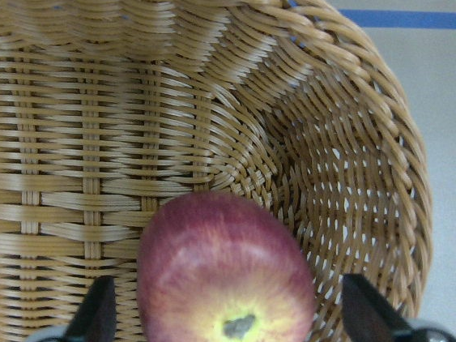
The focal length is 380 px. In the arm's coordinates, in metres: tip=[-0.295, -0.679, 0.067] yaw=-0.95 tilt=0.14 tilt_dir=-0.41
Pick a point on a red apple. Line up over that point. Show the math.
Red apple: pixel (224, 278)
Spot straight below the gripper: (226, 284)
Offset right in the picture ≈ -0.002 m
Offset up in the picture ≈ 0.005 m
Picture right, in the arm's axes = (cos(yaw), sin(yaw)) = (cos(-0.95), sin(-0.95)) = (0.582, -0.813)
Picture up, in the arm's axes = (-sin(yaw), cos(yaw)) = (0.813, 0.582)
Move = offset right · picture right + offset up · picture up = -0.002 · (0.582, -0.813) + 0.005 · (0.813, 0.582) = (0.003, 0.005) m
New position = tip + move = (-0.295, -0.679) + (0.003, 0.005) = (-0.292, -0.674) m
Distance to move = √(0.003² + 0.005²) = 0.006 m
Lined up already (within 0.02 m)? 0.006 < 0.02, so yes
